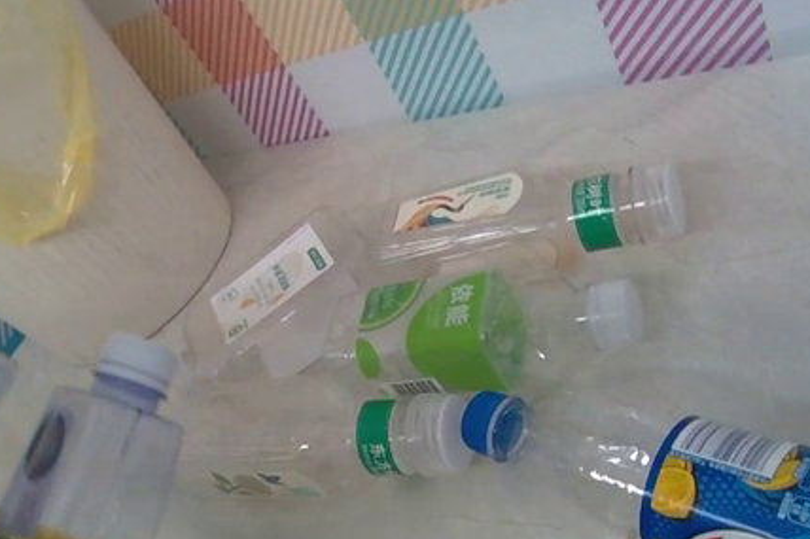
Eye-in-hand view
Query: How broad is the white cap seen at (614, 301) in centimetres?
Result: 2.5 cm
Query: I want to know how far the white cap seen at (614, 301) is from the camera. Use centimetres.
Result: 34.2 cm
